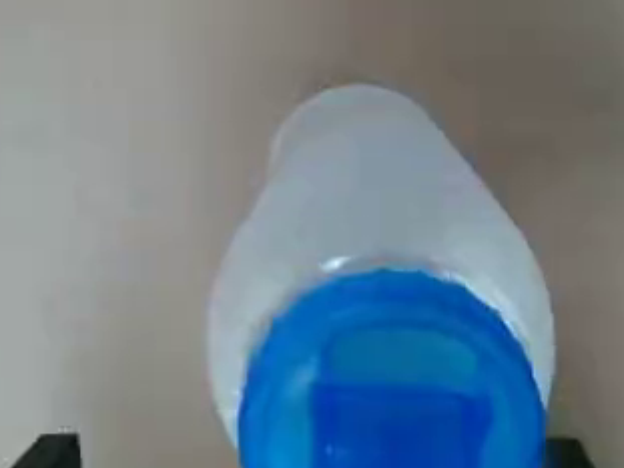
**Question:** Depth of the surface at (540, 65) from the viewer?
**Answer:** The camera is 0.369 metres from the surface at (540, 65).

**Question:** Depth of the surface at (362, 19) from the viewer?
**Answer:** The camera is 0.365 metres from the surface at (362, 19).

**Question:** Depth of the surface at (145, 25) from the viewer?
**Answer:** The camera is 0.369 metres from the surface at (145, 25).

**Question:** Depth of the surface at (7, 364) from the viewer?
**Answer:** The camera is 0.419 metres from the surface at (7, 364).

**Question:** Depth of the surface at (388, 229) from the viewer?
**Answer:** The camera is 0.160 metres from the surface at (388, 229).

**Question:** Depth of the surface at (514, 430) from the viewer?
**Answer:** The camera is 0.136 metres from the surface at (514, 430).

